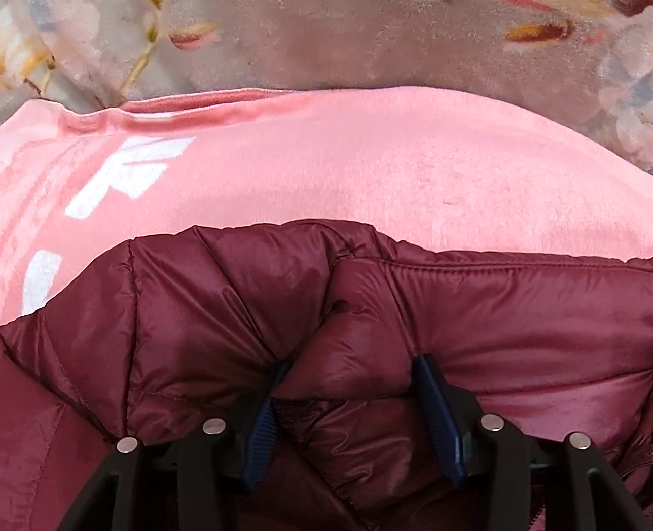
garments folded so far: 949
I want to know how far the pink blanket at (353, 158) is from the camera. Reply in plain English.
About 16 cm.
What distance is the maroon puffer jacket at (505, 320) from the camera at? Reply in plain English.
10 cm from the camera.
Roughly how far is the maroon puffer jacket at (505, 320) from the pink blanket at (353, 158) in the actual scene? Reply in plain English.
Roughly 11 cm.
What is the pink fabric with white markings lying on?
It is lying on a greyish-brown surface with a floral pattern.
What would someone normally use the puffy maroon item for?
It is normally worn to keep warm in cold weather.
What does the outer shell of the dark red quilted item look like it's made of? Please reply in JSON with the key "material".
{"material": "shiny synthetic fabric, such as nylon or polyester"}
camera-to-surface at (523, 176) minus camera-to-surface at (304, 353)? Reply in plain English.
About 5 cm further away.
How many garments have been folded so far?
So far, 949 garments have been folded.
